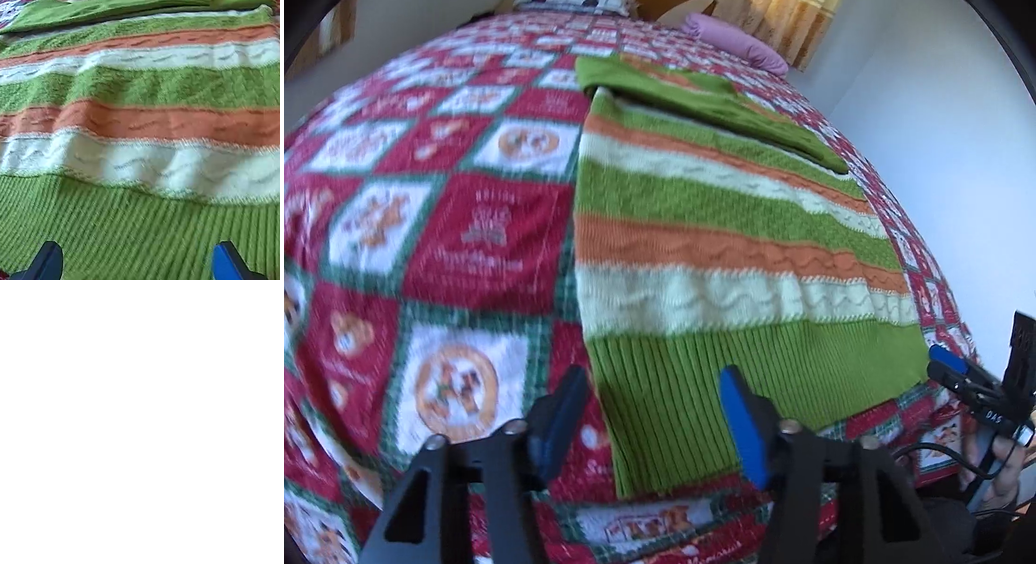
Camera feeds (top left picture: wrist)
What depth would a depth sensor at the camera report for the surface at column 223, row 47? I need it in centimetres.
25.3
How much farther from the viewer is the surface at column 16, row 109 than the surface at column 126, row 214? I need it in centimetres.
10.0
How far from the camera would you say the surface at column 5, row 123 is? I need it in centimetres.
25.4
how far away is the surface at column 101, row 176 from the camera in this shot
I need it in centimetres.
18.5
What's the as-the-crow-flies distance from the surface at column 101, row 176 to the surface at column 5, row 123? I need it in centimetres.
13.3
